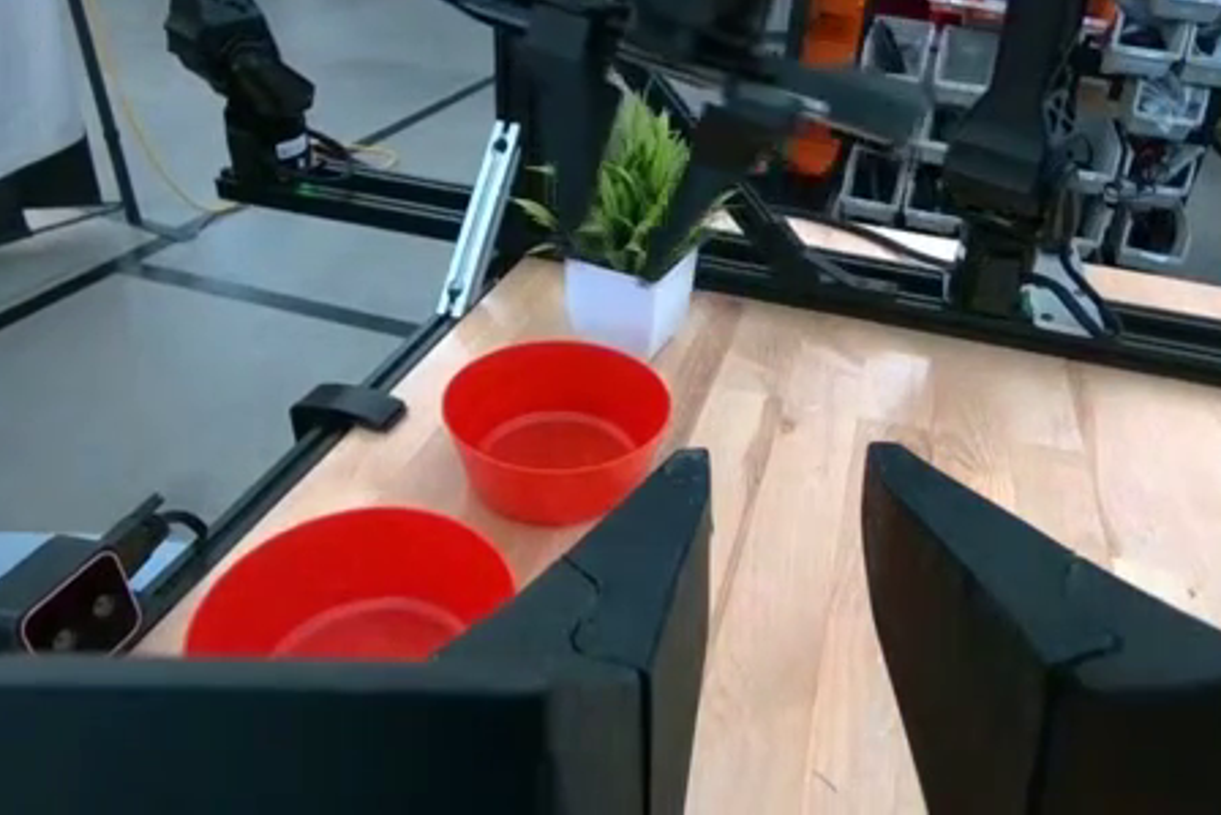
Prompt: At a 30 centimetres opening, is the top bowl @ (x=560, y=404) too wide for the gripper fingers? True or false?
Response: false

Prompt: How should the plant @ (x=644, y=162) be displaced, using the camera's left/right, up/down and forward/back directions, so that it sits where the top bowl @ (x=560, y=404) is? Answer in cm. No need to be exact.
Response: 5 centimetres to the left / 14 centimetres down / 0 centimetres back

